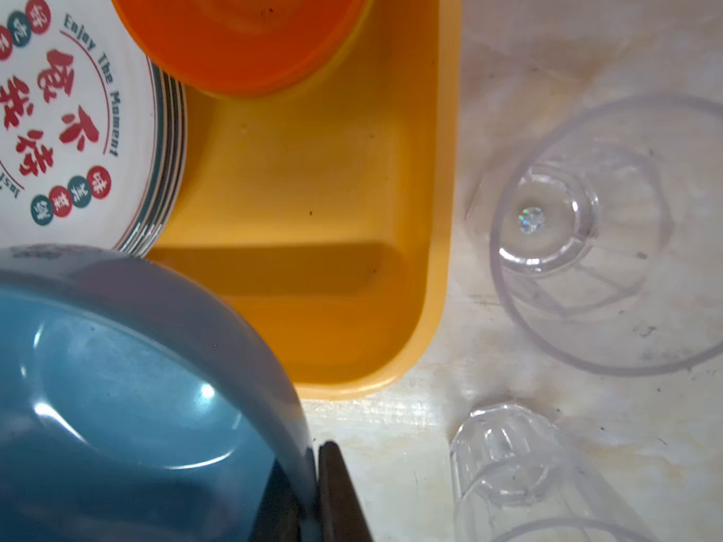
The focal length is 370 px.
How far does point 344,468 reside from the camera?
0.085 meters

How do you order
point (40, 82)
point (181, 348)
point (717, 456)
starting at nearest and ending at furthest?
point (181, 348) → point (40, 82) → point (717, 456)

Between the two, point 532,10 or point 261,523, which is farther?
point 532,10

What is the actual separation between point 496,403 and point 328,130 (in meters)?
0.183

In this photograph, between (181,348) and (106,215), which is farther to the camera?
(106,215)

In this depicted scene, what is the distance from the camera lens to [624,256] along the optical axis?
216mm

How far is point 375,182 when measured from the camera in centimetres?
21.4

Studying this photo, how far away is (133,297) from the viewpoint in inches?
2.37

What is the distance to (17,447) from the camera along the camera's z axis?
10.0 centimetres

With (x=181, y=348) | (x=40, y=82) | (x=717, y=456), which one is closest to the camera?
(x=181, y=348)

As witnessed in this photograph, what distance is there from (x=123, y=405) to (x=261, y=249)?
12.8 cm

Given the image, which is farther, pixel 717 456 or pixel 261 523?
pixel 717 456

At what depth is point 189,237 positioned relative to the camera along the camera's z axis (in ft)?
0.749

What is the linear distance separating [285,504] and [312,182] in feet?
0.566

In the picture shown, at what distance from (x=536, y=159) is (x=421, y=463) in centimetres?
18.6

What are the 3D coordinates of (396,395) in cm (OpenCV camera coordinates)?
(2.0, 7.4, 24.2)

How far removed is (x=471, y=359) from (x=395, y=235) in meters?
0.084

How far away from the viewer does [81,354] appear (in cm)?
10.3

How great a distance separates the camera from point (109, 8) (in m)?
0.169

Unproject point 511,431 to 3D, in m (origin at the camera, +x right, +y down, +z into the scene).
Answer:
(0.085, 0.088, 0.233)

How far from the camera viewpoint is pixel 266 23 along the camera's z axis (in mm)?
175

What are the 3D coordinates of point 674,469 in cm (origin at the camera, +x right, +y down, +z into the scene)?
(17.1, 10.3, 23.7)

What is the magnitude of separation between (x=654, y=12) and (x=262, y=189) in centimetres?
21.4
